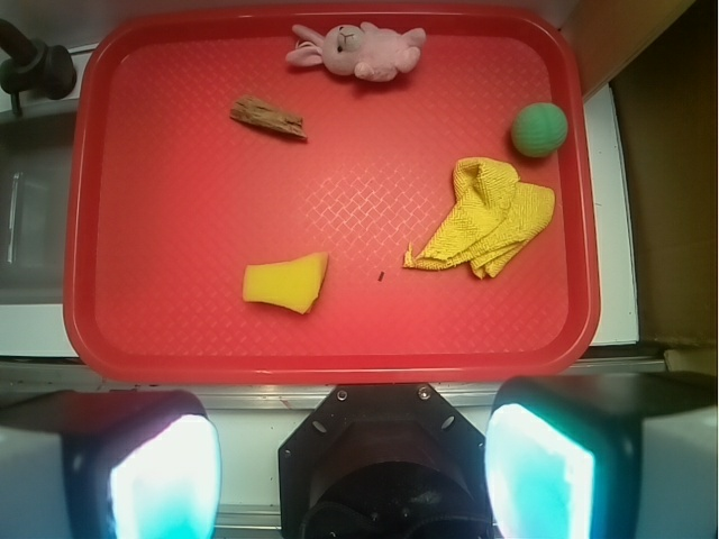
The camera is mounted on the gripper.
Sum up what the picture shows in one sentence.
Seen from above, a red tray holds a pink plush bunny, a piece of wood, a green ball, a crumpled yellow cloth and a yellow foam-like piece, with parts of a gripper at the bottom edge.

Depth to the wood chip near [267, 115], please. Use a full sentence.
Along the camera's viewing axis, the wood chip near [267, 115] is 11.5 inches out.

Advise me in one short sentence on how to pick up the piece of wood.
Grip it gently across its narrow middle, as it may splinter or crumble.

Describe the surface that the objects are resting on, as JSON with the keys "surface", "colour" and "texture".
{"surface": "tray", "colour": "red", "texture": "fine crisscross pattern"}

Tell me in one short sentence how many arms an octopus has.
An octopus has eight arms.

